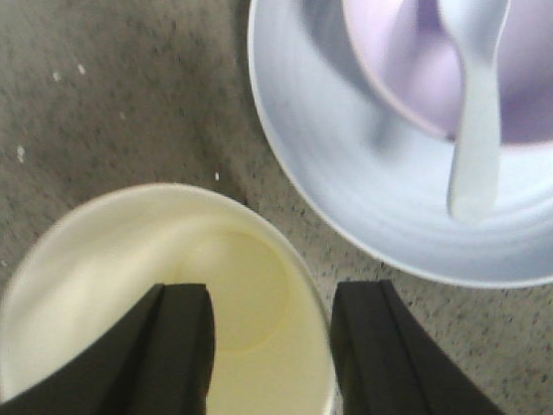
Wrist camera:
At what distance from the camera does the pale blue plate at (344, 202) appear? It's 9.3 inches away.
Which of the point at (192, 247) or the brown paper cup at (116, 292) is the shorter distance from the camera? Pretty sure it's the brown paper cup at (116, 292).
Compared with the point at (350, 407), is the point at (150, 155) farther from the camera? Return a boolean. True
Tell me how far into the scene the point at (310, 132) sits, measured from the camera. Estimated at 9.5 inches.
